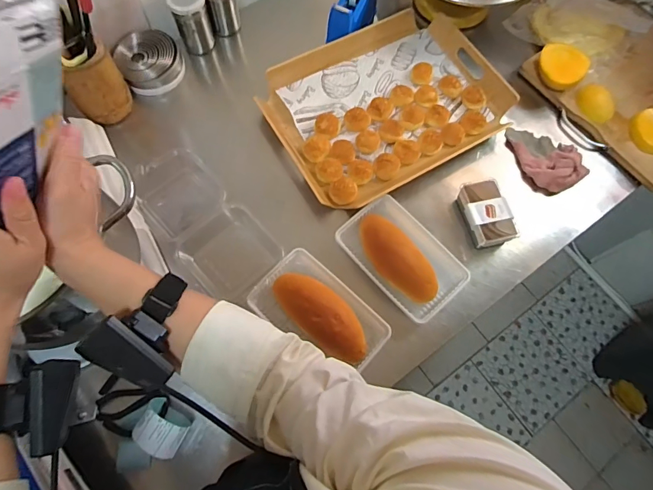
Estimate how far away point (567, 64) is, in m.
0.777
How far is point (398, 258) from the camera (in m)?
0.647
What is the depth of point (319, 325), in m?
0.611
